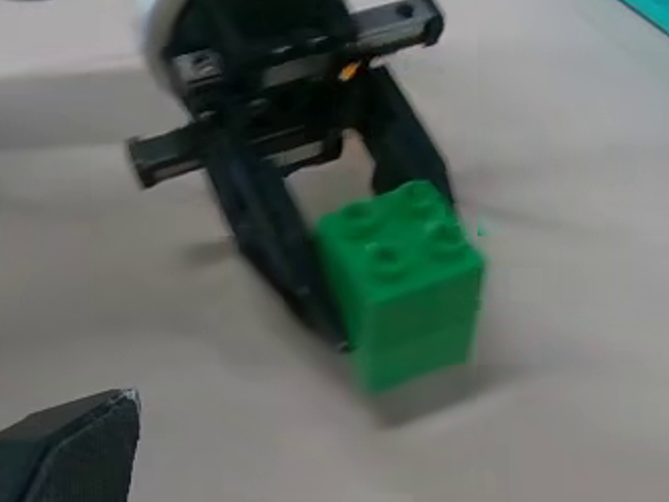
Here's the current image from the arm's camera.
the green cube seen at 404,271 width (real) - 3.6 cm.
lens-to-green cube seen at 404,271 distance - 18.8 cm.
